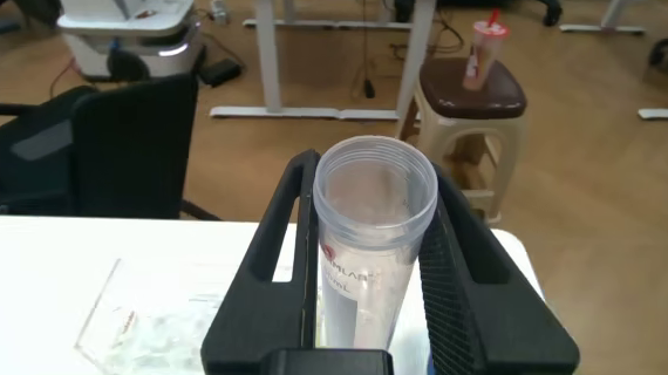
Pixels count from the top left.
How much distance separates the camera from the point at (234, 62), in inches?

It's roughly 77.7 inches from the lens.

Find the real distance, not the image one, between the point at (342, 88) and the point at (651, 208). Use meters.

About 1.401 meters apart.

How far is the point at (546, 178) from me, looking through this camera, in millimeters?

About 1531 millimeters.

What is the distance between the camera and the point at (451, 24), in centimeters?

I'd say 249.2 centimeters.

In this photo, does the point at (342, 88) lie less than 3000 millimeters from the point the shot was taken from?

Yes

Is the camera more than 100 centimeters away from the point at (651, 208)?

Yes

